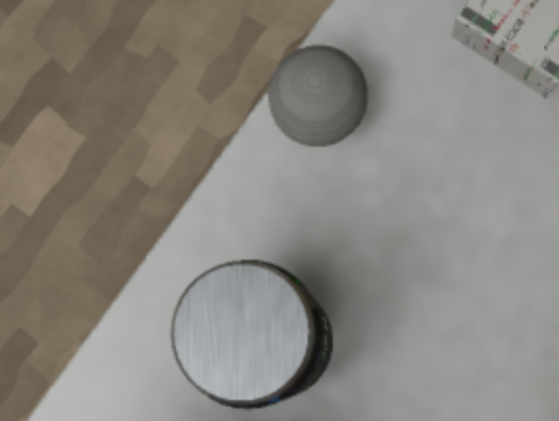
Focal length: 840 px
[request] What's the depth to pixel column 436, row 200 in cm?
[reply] Roughly 50.1cm.
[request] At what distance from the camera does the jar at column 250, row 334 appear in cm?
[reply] The depth is 35.2cm.
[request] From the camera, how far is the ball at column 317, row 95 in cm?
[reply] It's about 46.2cm away.
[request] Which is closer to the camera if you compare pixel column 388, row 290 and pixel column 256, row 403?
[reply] Pixel column 256, row 403, it seems.
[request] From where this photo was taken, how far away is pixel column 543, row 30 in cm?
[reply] Roughly 48.3cm.
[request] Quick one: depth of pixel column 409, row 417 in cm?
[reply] Approximately 47.9cm.
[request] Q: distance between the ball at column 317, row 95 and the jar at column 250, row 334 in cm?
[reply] Somewhere around 16.1cm.
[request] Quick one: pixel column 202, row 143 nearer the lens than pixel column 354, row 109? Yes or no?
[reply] no
